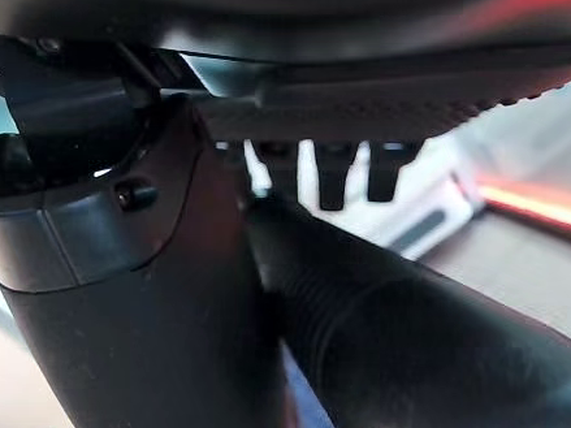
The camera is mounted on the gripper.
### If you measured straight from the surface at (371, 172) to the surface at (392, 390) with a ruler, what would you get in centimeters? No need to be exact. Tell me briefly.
It comes to 8cm.

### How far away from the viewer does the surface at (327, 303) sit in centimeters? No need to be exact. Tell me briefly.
8cm.

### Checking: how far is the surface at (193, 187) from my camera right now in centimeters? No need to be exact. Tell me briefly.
The surface at (193, 187) sits about 7cm away.

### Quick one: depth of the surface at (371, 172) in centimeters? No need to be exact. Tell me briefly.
About 13cm.

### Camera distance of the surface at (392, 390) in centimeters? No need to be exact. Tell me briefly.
About 6cm.

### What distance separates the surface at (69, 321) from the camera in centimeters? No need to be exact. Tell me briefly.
The depth is 6cm.

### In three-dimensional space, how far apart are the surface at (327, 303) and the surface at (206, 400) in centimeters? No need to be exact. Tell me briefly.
About 3cm apart.

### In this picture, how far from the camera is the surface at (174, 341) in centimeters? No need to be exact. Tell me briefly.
Estimated at 6cm.

